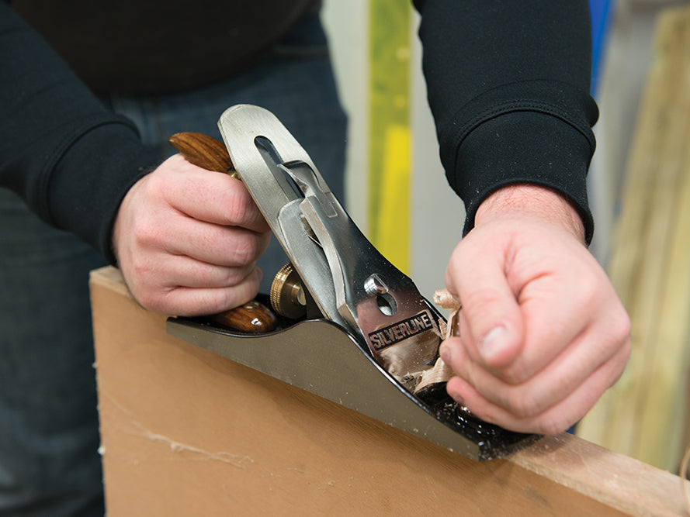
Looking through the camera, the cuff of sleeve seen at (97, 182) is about 55.7 centimeters away.
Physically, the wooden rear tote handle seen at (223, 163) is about 11.0 centimeters in length.
